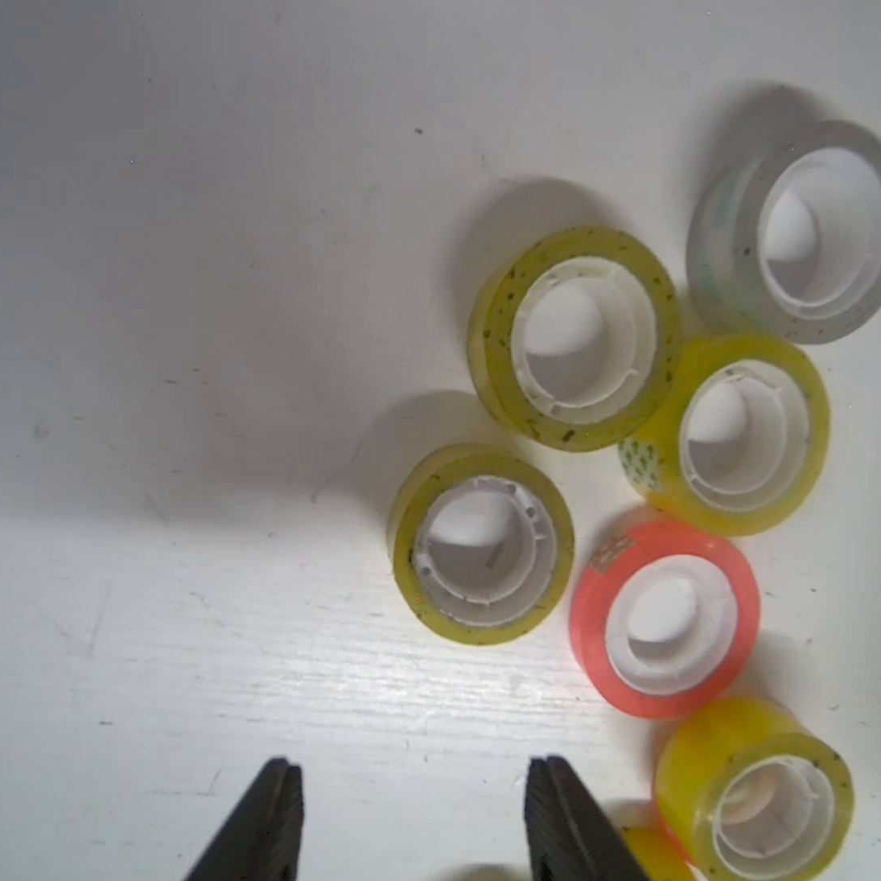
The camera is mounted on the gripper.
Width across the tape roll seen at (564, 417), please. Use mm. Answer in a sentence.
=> The breadth of the tape roll seen at (564, 417) is about 50 mm.
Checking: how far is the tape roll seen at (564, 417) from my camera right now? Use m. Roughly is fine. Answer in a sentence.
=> The tape roll seen at (564, 417) has a depth from the camera of 0.13 m.
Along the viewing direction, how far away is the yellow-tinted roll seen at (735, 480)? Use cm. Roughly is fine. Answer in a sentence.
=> The range from the camera to the yellow-tinted roll seen at (735, 480) is 15 cm.
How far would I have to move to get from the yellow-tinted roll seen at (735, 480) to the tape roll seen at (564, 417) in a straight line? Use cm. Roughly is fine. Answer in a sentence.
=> The distance of the yellow-tinted roll seen at (735, 480) from the tape roll seen at (564, 417) is about 6 cm.
